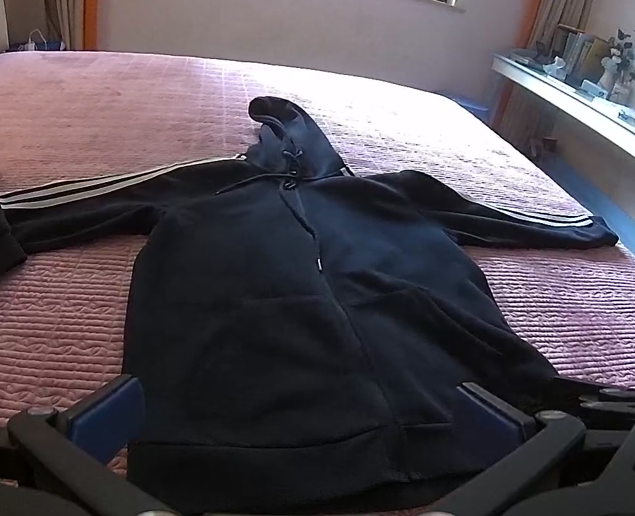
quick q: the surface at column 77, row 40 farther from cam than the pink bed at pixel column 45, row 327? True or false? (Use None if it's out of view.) true
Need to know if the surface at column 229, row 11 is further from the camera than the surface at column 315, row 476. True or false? true
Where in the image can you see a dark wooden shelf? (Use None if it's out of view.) None
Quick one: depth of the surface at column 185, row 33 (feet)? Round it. approximately 7 feet
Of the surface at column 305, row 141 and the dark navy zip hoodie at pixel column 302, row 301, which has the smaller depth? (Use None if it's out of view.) the dark navy zip hoodie at pixel column 302, row 301
